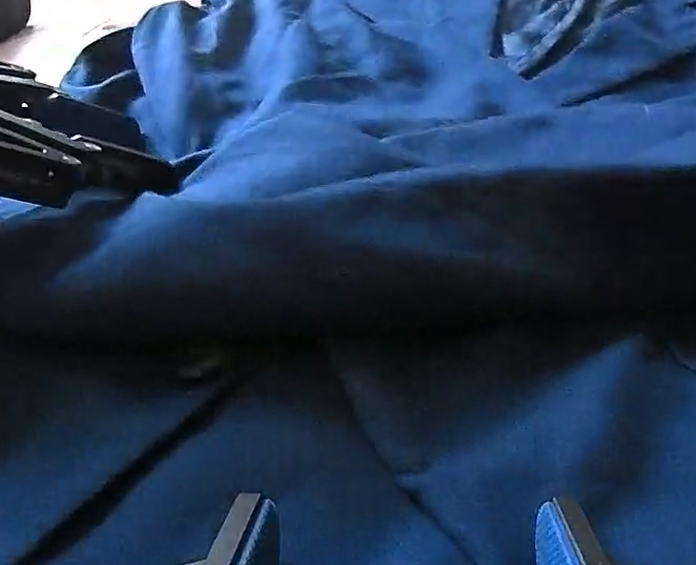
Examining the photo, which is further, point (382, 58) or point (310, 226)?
point (382, 58)

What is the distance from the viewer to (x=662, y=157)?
0.537 ft

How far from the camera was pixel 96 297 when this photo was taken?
0.17m

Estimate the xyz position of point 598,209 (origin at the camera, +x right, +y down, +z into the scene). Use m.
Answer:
(0.065, -0.020, 0.160)

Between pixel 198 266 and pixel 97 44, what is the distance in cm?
24.3

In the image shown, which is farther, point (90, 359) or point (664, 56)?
point (664, 56)

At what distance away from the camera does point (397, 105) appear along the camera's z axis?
0.28m

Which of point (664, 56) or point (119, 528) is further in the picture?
point (664, 56)

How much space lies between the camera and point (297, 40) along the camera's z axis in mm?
318

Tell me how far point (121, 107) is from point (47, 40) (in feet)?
0.90

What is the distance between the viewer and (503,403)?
0.15 metres

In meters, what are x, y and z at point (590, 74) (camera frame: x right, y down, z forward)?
(0.125, -0.113, 0.315)

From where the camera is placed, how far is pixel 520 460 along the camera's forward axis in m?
0.14

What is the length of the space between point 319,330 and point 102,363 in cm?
6.5

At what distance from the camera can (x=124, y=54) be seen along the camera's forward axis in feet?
1.13

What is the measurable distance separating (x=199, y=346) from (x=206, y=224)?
0.03 meters

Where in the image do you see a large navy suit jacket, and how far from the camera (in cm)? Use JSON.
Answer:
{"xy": [516, 218], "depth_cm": 16.3}

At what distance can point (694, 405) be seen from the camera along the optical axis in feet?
0.47
